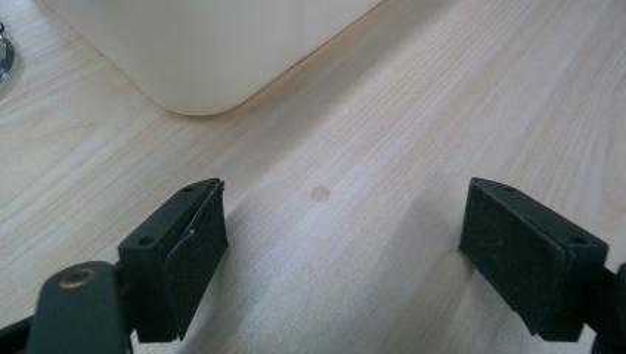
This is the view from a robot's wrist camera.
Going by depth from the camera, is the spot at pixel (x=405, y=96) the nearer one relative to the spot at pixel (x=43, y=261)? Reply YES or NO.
NO.
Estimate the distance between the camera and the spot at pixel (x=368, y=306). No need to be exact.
Around 94 mm.
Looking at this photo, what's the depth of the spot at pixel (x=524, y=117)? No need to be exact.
Around 130 mm.
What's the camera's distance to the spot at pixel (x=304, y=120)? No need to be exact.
Around 126 mm.
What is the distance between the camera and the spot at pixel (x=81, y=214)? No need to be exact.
Around 106 mm.
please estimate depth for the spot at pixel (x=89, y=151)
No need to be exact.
Around 118 mm.
